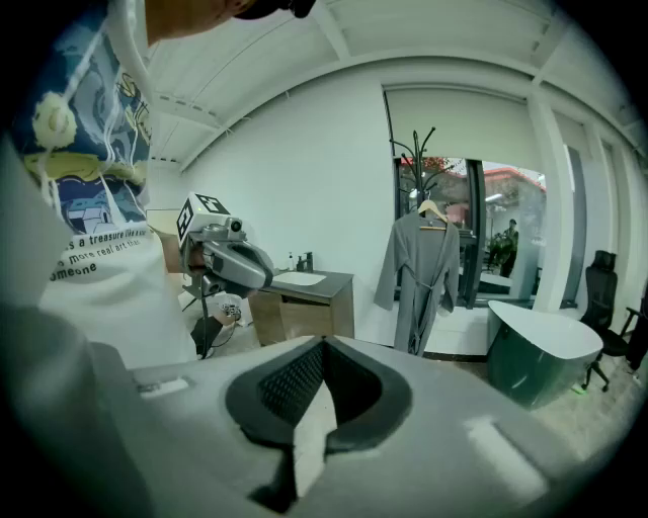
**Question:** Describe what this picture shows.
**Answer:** A wide-angle view from a gripper shows a bright white room with a person holding a similar device on the left, a sink cabinet, a grey garment on a hanger, large windows and some furniture on the right.

**Question:** How far off is point x=322, y=121 from whoever took this picture?
**Answer:** Depth: 44.6 inches.

**Question:** Could you estimate how far point x=267, y=333 is from the camera?
**Answer:** About 43.7 inches.

**Question:** depth of point x=332, y=244 relative to point x=456, y=240, how much more
**Answer:** The gap is 21.8 inches.

**Question:** Estimate the distance from the camera to the robe @ x=420, y=276.
**Answer:** Maybe 30.2 inches.

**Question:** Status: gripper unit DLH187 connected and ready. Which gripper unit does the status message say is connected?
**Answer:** DLH187

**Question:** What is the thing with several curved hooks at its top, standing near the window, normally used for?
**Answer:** It is a coat stand, used for hanging up clothes.

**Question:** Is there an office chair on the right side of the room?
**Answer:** Yes, there is a black office chair on the right.

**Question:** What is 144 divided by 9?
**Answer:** 16

